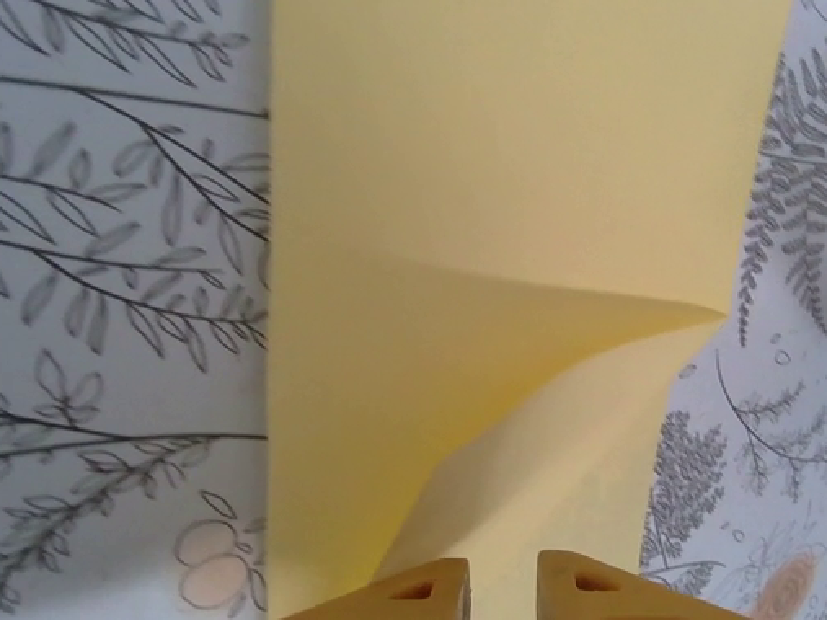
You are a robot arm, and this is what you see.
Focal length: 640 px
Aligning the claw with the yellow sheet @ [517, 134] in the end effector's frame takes 0.1 inches to the right and 2.3 inches up.
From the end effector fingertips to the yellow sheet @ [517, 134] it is 2.8 inches.
